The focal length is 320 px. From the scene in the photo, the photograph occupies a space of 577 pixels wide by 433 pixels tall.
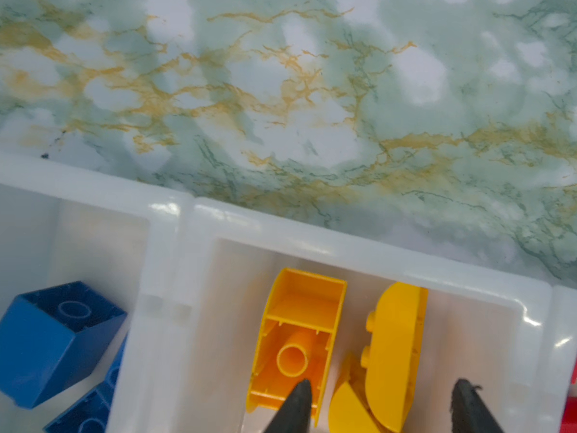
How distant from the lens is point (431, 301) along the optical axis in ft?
0.539

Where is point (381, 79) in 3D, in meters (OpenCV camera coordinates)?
(0.052, -0.072, 0.175)

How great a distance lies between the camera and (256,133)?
0.632ft

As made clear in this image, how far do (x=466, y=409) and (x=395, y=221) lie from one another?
11.1 cm

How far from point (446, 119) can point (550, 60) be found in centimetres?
6.8

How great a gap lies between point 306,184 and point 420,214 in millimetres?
66

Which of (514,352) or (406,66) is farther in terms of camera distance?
(406,66)

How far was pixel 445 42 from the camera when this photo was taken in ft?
0.543

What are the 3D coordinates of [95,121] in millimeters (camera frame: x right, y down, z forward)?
(-101, -49, 215)

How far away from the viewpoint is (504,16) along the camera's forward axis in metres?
0.157

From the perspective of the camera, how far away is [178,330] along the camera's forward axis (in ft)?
0.379

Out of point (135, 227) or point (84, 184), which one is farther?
point (135, 227)

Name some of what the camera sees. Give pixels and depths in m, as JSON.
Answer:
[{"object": "yellow legos", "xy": [394, 359], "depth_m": 0.132}, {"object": "containers", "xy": [368, 252], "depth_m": 0.100}]

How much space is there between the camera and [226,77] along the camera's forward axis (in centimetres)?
19.7

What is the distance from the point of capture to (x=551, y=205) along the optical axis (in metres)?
0.150

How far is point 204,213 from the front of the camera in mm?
113

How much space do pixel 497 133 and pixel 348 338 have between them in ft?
0.449

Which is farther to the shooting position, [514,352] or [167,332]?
[167,332]
